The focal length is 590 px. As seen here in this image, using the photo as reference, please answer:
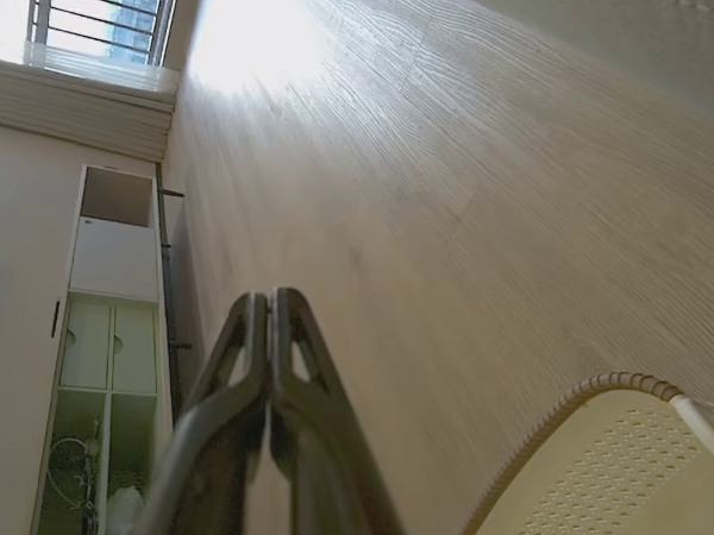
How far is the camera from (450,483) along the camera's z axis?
2.610 feet

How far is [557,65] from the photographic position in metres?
0.701

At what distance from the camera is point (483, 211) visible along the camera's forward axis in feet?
2.580

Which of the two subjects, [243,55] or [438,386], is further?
[243,55]

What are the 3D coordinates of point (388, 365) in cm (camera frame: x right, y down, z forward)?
(4.5, 15.3, 95.5)

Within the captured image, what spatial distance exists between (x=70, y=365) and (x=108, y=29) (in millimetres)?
2564

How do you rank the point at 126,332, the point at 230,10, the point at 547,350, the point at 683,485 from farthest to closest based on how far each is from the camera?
the point at 230,10, the point at 126,332, the point at 547,350, the point at 683,485

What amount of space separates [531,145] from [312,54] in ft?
2.828

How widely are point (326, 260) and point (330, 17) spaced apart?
1.934ft

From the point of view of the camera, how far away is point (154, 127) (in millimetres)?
3614

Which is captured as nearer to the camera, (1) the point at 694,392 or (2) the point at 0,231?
(1) the point at 694,392

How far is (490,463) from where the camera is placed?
73.0 centimetres

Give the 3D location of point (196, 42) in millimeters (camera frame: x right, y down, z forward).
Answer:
(-870, -1232, 3072)

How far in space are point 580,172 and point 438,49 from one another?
37.4 cm

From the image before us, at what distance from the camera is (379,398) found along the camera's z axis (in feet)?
3.187

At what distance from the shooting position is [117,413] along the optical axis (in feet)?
5.464

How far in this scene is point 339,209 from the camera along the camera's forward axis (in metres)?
1.192

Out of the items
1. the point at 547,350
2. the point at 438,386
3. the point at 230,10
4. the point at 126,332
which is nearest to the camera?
the point at 547,350

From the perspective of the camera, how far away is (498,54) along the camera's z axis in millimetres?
799

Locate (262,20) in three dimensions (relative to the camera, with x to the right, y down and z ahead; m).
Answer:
(-0.313, -0.826, 1.905)

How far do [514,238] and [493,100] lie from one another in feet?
0.643

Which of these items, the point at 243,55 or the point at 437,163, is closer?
the point at 437,163

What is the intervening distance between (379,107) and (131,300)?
48.76 inches
